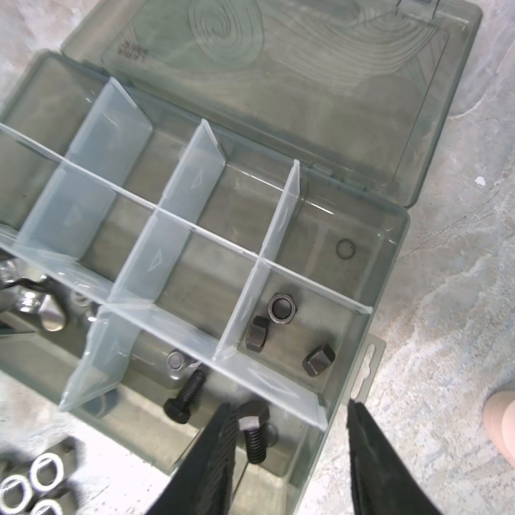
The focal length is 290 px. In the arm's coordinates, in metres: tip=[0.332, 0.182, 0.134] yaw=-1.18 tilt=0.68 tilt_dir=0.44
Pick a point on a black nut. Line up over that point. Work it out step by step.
Black nut: at (319, 360)
Spot straight below the gripper: (292, 362)
Error right in the image ≈ 0.018 m
Error up in the image ≈ 0.004 m
Image right, in the arm's axes = (cos(yaw), sin(yaw)) = (cos(-1.18), sin(-1.18)) = (0.381, -0.925)
Image up, in the arm's axes = (-sin(yaw), cos(yaw)) = (0.925, 0.381)
Move = error right × image right + error up × image up = 0.018 × (0.381, -0.925) + 0.004 × (0.925, 0.381) = (0.011, -0.015) m
New position = tip + move = (0.332, 0.182) + (0.011, -0.015) = (0.343, 0.167) m
Length of the move = √(0.011² + (-0.015)²) = 0.019 m
Lined up before the move (within 0.02 m)? 0.019 < 0.02, so yes
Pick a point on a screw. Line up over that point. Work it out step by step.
Screw: at (176, 406)
Spot straight below the gripper: (292, 362)
Error right in the image ≈ -0.081 m
Error up in the image ≈ -0.025 m
Image right, in the arm's axes = (cos(yaw), sin(yaw)) = (cos(-1.18), sin(-1.18)) = (0.381, -0.925)
Image up, in the arm's axes = (-sin(yaw), cos(yaw)) = (0.925, 0.381)
Move = error right × image right + error up × image up = -0.081 × (0.381, -0.925) + (-0.025) × (0.925, 0.381) = (-0.054, 0.065) m
New position = tip + move = (0.332, 0.182) + (-0.054, 0.065) = (0.278, 0.247) m
Length of the move = √((-0.054)² + 0.065²) = 0.085 m
Lined up before the move (within 0.02 m)? 0.085 ≥ 0.02, so no
